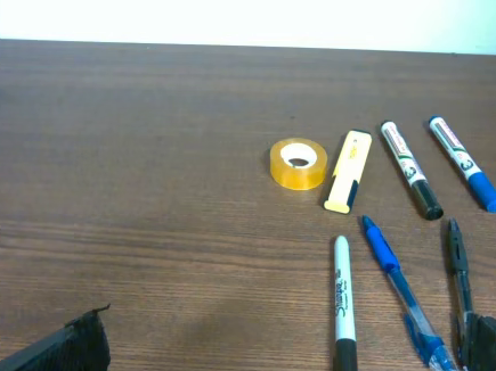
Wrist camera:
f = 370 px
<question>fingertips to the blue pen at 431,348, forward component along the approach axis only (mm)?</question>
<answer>97</answer>
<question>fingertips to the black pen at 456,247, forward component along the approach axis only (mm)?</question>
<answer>172</answer>
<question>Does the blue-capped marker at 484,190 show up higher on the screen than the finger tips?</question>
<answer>yes</answer>
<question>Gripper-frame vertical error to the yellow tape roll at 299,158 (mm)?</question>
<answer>down: 42</answer>
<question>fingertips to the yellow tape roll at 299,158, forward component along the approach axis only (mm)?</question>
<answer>271</answer>
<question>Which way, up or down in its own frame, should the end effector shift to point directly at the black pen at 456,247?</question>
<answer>down</answer>
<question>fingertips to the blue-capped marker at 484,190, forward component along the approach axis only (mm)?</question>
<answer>231</answer>
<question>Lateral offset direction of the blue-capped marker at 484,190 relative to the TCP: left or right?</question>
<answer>right</answer>
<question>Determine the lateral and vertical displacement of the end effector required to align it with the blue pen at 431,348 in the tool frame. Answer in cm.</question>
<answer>right: 8.7 / down: 10.7</answer>
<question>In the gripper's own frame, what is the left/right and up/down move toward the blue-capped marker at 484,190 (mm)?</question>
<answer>right: 171 / down: 58</answer>
